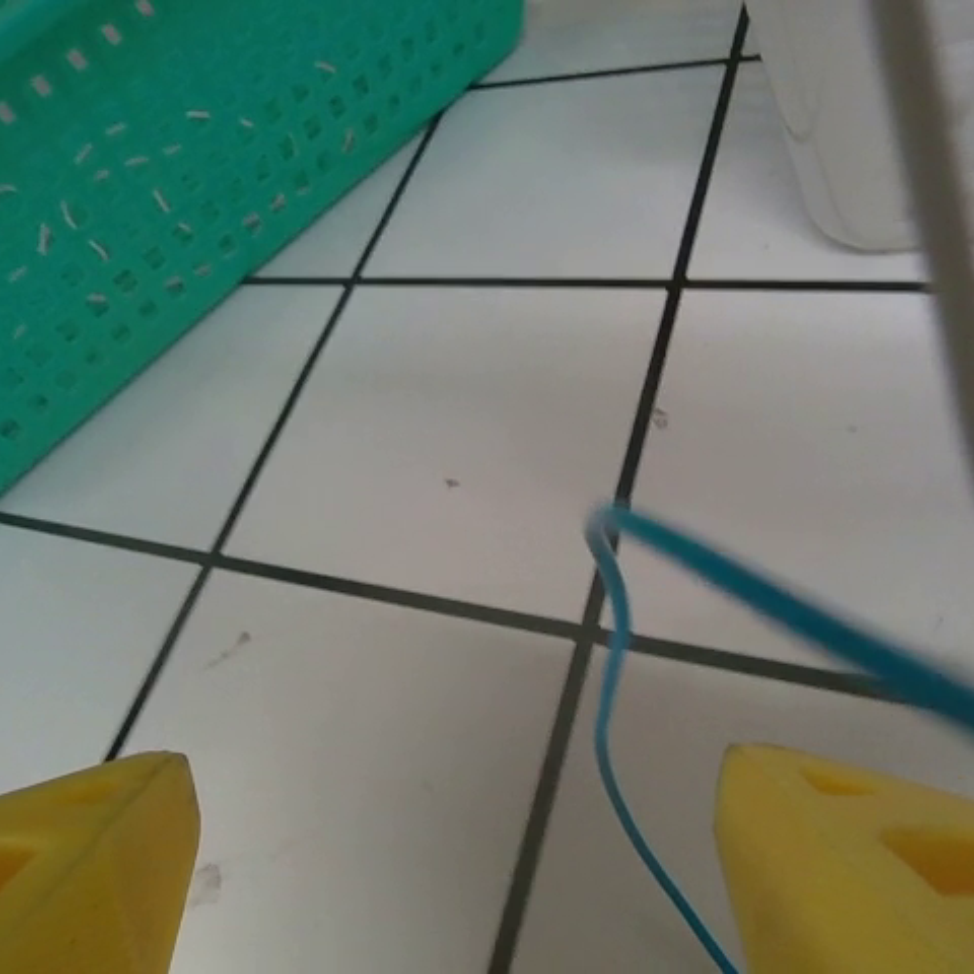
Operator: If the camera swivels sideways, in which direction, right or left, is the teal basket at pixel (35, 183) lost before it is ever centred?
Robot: right
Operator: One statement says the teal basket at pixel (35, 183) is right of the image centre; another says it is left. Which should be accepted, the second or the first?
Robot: the second
